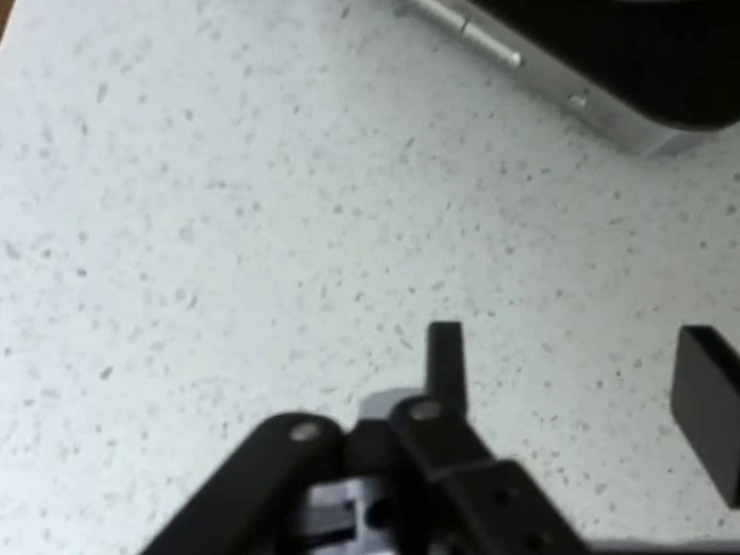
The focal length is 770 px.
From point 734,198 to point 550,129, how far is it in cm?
6.8

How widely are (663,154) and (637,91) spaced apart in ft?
0.153

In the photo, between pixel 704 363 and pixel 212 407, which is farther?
pixel 212 407

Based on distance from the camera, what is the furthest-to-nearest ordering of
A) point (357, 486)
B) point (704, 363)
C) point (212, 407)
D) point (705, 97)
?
point (212, 407), point (705, 97), point (704, 363), point (357, 486)

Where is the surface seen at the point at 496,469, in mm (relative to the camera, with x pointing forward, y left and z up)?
(101, -17, -25)

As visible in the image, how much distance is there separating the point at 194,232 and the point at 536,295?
0.111 m

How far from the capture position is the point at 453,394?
0.434 ft

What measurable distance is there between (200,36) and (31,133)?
60 millimetres

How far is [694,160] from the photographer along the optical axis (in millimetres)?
257

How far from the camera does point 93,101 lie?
24.8cm

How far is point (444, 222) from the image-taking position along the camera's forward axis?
0.821 feet

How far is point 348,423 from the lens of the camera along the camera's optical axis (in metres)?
0.242

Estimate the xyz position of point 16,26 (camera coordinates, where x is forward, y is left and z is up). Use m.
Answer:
(0.249, 0.108, 0.077)

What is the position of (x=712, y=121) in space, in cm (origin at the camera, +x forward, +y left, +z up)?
(21.8, -9.9, 4.5)

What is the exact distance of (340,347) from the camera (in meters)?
0.244

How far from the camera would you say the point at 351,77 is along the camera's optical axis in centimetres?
25.3

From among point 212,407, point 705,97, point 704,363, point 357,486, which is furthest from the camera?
point 212,407

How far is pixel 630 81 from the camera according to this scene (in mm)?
217

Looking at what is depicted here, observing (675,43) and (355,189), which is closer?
(675,43)

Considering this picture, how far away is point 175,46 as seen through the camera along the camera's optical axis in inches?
9.88

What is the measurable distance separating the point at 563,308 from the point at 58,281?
0.518 feet

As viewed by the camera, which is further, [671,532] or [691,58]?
[671,532]

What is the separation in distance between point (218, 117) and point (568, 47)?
11.0 centimetres
